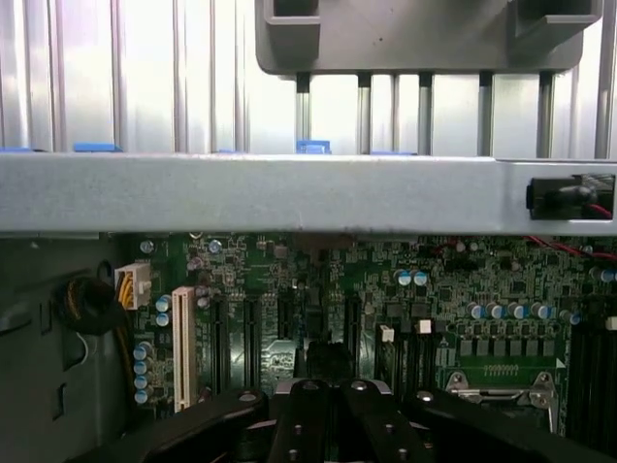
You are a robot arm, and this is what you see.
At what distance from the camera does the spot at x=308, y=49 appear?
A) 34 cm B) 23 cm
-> B
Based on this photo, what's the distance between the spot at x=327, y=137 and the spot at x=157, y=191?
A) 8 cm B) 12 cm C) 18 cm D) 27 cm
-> C
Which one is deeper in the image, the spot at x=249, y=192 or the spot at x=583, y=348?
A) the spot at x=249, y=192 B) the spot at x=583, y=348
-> B
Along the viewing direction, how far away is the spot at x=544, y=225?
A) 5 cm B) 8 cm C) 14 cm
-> B
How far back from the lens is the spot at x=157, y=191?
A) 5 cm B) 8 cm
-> B
